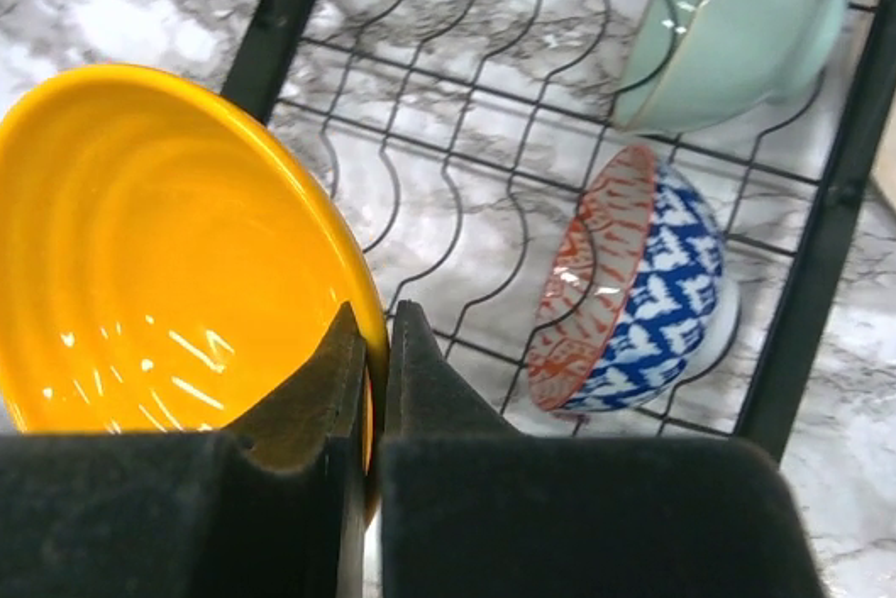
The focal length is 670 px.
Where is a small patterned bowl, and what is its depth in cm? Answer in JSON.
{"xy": [634, 295], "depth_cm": 22.3}
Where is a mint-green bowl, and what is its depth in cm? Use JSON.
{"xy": [746, 11], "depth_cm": 23.8}
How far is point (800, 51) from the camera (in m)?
0.258
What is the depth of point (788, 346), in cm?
28.4
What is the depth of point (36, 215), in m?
0.175
